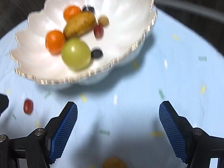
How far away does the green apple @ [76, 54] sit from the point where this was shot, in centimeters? The depth is 20 cm.
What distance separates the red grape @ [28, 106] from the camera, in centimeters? Maybe 21 cm.
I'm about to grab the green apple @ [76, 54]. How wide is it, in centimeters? About 5 cm.
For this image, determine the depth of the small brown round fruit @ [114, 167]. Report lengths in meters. 0.13 m.
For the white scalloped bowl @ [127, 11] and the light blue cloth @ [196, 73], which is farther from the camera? It would be the white scalloped bowl.
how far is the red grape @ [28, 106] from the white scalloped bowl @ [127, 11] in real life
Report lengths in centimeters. They're about 27 cm apart.
